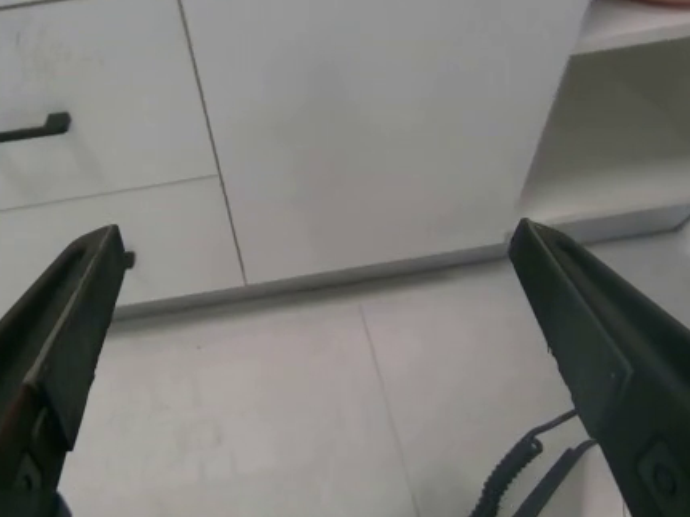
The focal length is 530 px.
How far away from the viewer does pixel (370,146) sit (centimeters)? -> 62.2 centimeters
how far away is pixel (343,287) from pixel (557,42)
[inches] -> 18.7 inches
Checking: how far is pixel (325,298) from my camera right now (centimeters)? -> 87.8 centimeters
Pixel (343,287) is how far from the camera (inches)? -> 35.1 inches
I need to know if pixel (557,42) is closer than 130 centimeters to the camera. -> Yep
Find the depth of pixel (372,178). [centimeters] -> 66.0 centimeters
